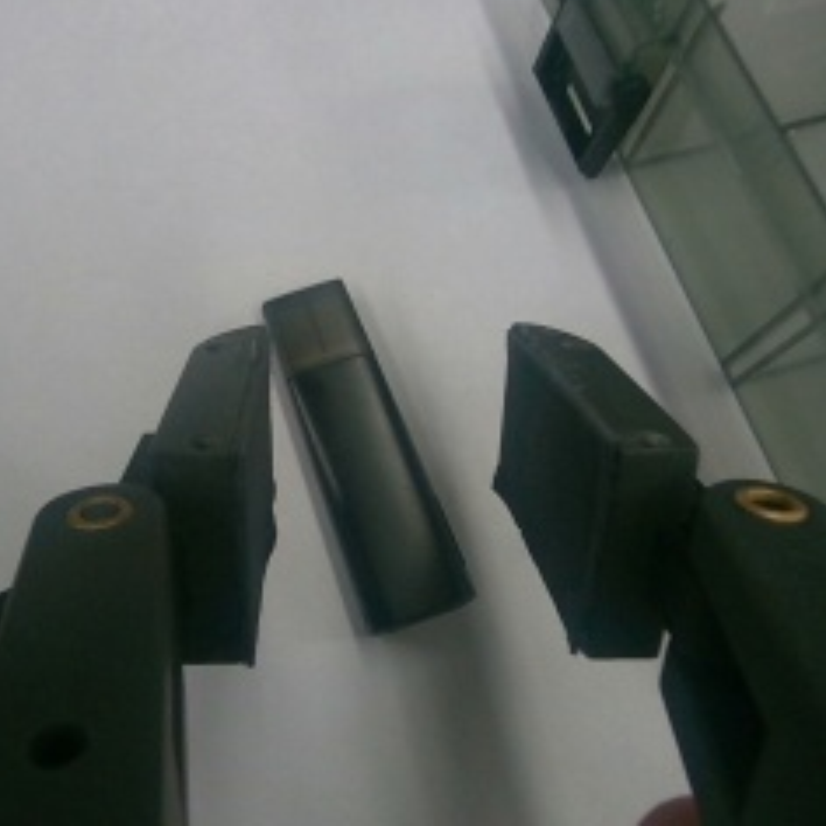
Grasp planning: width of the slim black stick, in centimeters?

1.6 cm

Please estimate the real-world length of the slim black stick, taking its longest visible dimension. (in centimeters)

5.9 cm

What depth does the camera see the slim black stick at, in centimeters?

12.6 cm

